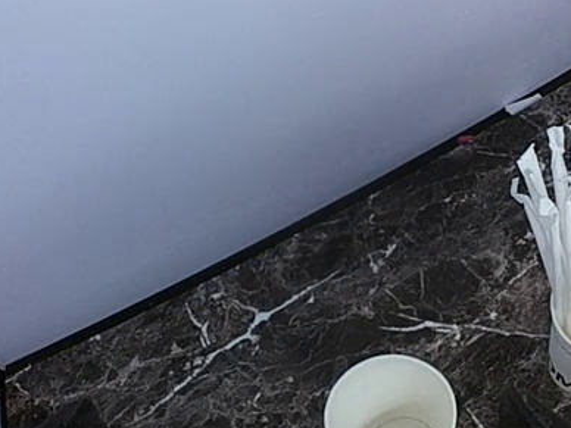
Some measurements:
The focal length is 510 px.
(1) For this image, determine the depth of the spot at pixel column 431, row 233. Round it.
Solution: 56cm
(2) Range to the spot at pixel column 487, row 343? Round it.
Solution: 45cm
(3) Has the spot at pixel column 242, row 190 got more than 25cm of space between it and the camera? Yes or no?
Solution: yes
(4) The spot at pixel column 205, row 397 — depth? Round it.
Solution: 50cm
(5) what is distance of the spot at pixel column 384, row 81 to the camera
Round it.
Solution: 57cm
